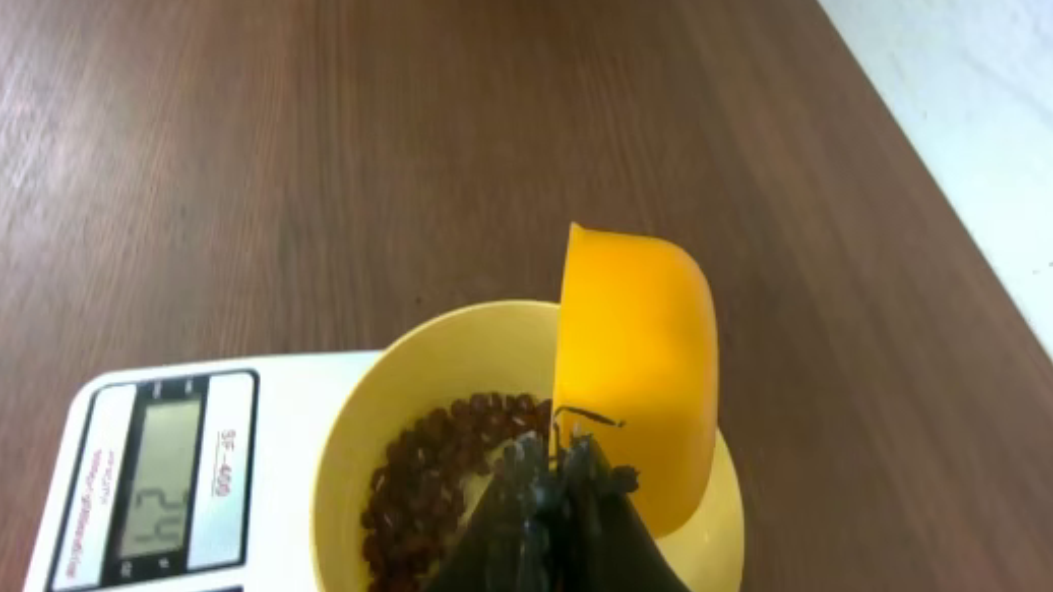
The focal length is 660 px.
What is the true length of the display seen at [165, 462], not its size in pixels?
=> around 5cm
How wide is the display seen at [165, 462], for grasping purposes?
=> Around 2cm across.
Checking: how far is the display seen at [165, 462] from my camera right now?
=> That's 22cm.
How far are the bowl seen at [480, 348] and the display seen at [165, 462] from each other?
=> I get 11cm.
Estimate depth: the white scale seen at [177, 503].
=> Depth: 21cm.
